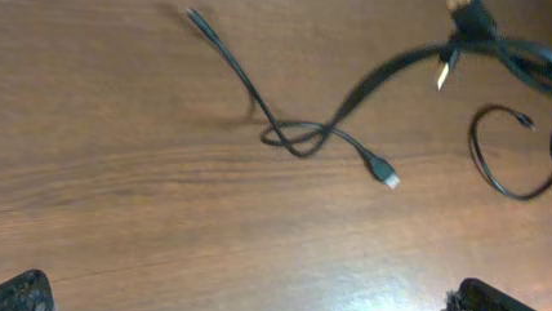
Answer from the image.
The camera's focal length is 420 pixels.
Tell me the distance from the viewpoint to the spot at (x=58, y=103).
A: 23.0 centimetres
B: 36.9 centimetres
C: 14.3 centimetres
B
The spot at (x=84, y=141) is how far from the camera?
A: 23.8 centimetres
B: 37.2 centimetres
B
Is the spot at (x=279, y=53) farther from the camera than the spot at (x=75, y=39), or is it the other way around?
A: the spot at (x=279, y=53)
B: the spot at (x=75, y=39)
A
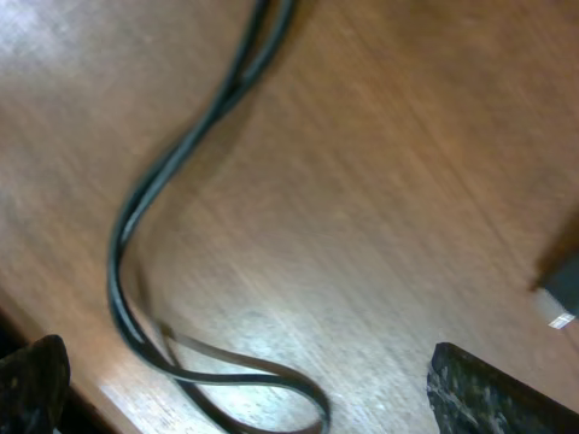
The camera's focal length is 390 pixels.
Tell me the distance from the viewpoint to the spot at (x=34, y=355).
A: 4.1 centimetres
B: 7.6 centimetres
B
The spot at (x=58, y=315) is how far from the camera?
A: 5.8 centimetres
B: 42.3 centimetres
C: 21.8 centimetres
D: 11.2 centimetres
C
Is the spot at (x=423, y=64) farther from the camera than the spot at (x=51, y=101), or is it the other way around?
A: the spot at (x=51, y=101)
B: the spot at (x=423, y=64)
A
